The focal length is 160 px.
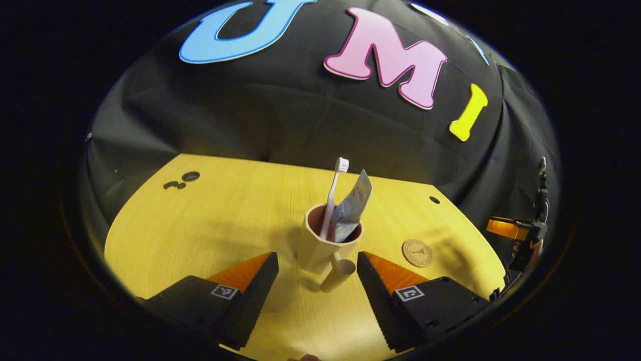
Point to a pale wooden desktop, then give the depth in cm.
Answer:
(211, 225), 21.8 cm

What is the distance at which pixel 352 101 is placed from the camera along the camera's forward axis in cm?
34.6

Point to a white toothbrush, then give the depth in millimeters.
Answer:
(328,212), 200 millimeters

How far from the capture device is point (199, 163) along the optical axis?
1.193 ft

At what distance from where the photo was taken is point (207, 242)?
187mm

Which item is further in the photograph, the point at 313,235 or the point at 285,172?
the point at 285,172

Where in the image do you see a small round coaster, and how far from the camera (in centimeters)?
[416, 252], 27.0 centimeters

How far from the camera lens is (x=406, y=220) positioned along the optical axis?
1.210ft

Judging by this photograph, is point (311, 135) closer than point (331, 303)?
No

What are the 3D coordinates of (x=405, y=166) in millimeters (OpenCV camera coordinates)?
(309, -72, 520)

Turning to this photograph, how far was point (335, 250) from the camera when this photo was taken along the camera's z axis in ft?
0.521

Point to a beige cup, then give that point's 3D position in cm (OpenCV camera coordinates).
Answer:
(320, 246), at (0.1, 7.4, 15.8)

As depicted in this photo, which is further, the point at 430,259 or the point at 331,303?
the point at 430,259

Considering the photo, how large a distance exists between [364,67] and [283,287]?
20.08 inches

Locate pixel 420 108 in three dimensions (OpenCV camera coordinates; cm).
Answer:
(30.4, -25.9, 36.1)

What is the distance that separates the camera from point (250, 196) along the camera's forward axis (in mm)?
315

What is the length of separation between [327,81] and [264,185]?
318 mm

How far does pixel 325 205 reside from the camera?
0.212m

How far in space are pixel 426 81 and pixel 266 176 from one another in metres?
0.561

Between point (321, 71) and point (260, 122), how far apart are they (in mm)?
206

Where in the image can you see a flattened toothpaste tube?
(352, 205)

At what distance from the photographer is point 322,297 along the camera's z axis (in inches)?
6.53
